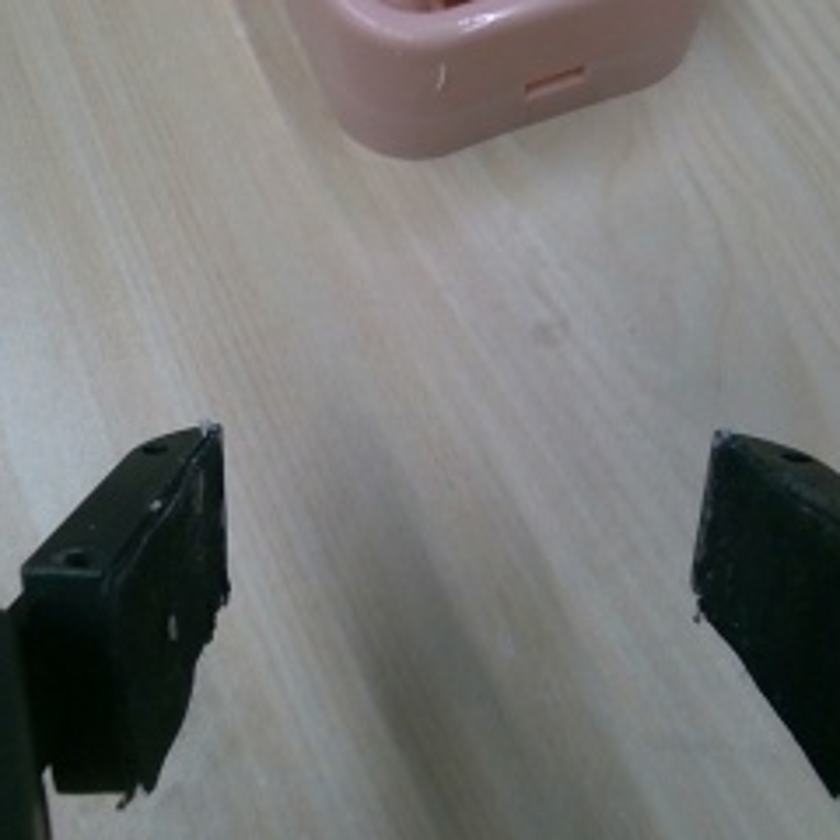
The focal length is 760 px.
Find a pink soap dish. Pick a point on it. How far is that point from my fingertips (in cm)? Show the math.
Where the fingertips would meet: pixel (447, 463), depth ≈ 11.2 cm
Pink soap dish: pixel (442, 71), depth ≈ 14.4 cm
Forward = object depth - fingertip depth = 14.4 - 11.2 = 3.2 cm
Right of the fingertips ≈ 0.2 cm
Down from the fingertips ≈ -7.2 cm
Straight-line distance = sqrt(forward^2 + right^2 + down^2) = sqrt(3.2^2 + 0.2^2 + (-7.2)^2) = 7.9 cm
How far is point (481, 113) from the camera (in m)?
0.159
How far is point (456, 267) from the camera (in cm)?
16.0
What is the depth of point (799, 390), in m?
0.154
